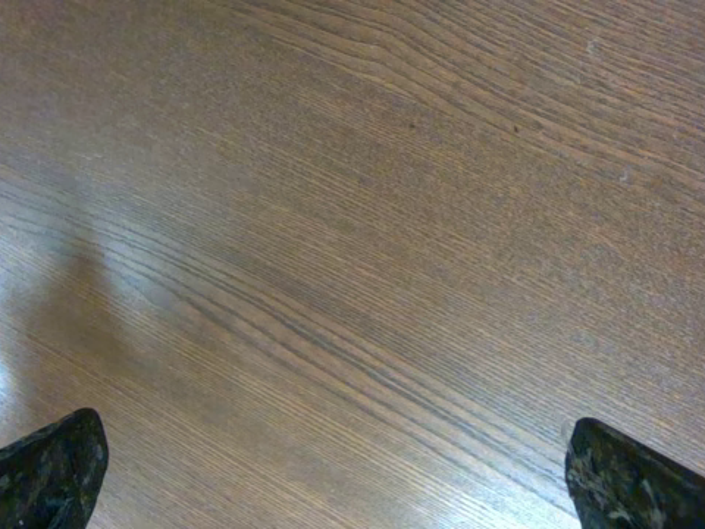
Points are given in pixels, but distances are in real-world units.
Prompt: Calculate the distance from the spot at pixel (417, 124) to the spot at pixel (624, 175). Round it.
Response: roughly 11cm

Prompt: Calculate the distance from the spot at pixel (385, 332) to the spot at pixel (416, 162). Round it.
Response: roughly 9cm

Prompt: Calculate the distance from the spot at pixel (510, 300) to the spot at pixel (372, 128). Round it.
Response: roughly 12cm

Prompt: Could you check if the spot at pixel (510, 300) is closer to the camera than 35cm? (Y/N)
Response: Y

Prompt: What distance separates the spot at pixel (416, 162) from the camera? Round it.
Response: roughly 25cm

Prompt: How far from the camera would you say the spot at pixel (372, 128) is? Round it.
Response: roughly 26cm

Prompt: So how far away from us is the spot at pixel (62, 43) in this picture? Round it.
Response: roughly 29cm

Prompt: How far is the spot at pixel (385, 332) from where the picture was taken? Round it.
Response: roughly 27cm

